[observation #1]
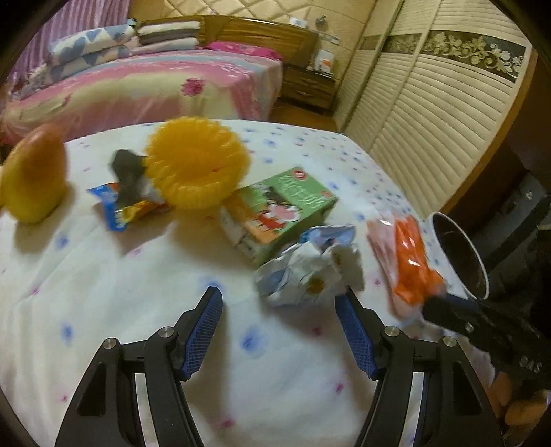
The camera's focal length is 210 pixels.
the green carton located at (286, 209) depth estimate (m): 0.152
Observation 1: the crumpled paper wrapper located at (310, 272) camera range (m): 0.112
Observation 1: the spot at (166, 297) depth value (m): 0.122
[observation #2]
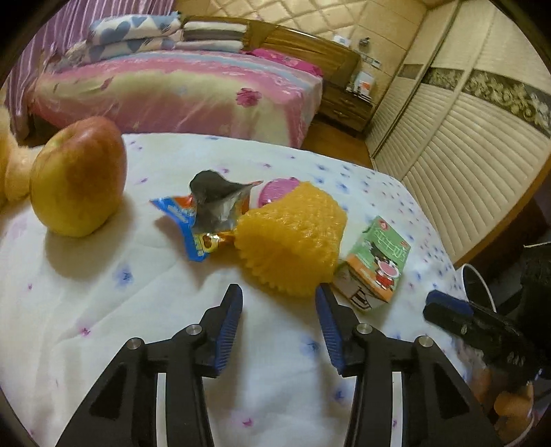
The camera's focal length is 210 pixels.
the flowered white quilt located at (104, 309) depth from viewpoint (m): 0.096
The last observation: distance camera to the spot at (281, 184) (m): 0.204
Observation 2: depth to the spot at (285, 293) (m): 0.148
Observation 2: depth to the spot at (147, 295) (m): 0.115
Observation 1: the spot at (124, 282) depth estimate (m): 0.118
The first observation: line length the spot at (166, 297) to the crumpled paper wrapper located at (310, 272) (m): 0.092
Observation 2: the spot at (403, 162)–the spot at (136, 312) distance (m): 1.313
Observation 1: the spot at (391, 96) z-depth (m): 0.833
